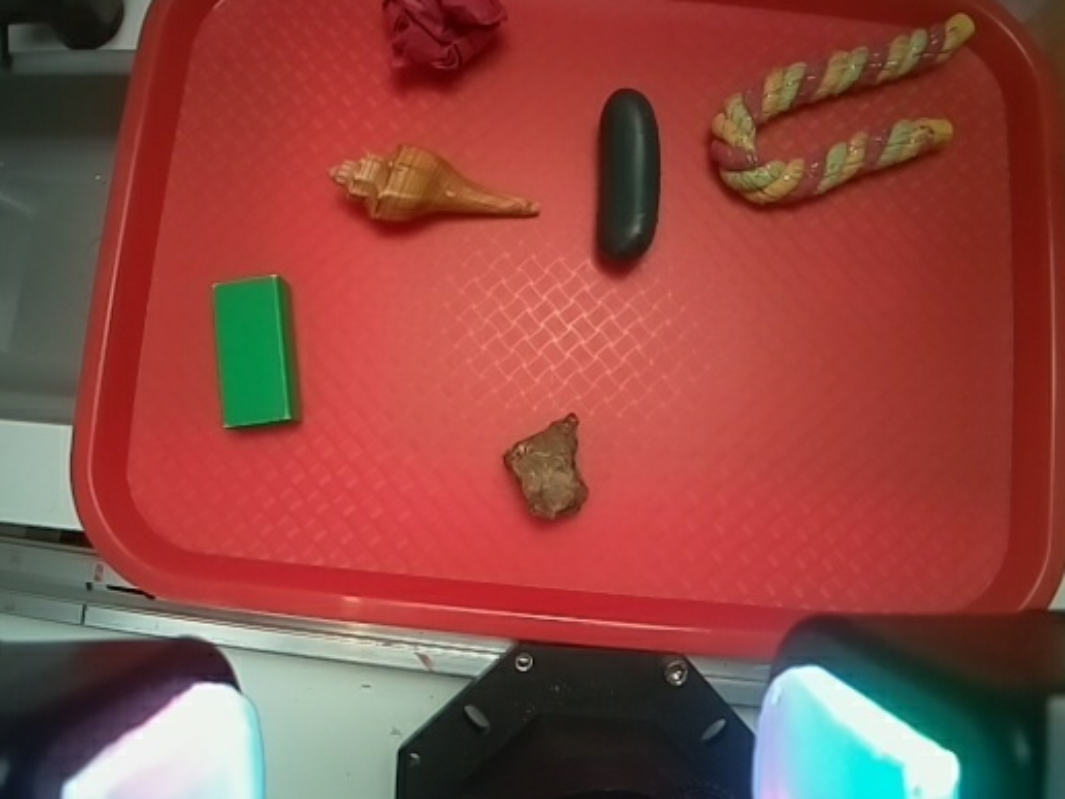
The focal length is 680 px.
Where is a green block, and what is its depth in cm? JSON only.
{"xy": [252, 352], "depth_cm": 30.0}
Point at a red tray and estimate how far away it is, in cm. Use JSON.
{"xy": [1037, 343], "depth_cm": 28.5}
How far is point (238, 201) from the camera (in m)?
0.316
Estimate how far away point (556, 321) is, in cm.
30.3
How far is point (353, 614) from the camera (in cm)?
28.3
